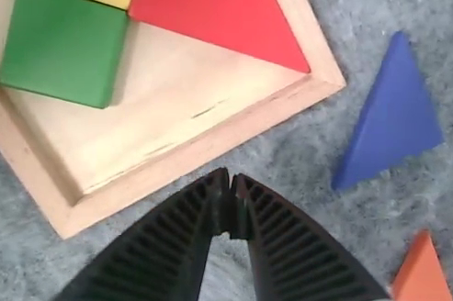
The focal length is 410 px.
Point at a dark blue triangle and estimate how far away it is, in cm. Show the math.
Location: (397, 127)
Edges: (363, 108), (442, 141)
Apparent span = √((442 - 363)² + (141 - 108)²) = 86 px
True span ≈ 3.5 cm
Distance = focal length · true span / apparent span = 410 · 3.5 / 86 = 16.7 cm
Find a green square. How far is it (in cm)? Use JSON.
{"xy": [66, 39], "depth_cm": 14.2}
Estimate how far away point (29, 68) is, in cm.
14.1
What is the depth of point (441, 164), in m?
0.178
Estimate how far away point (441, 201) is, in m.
0.181
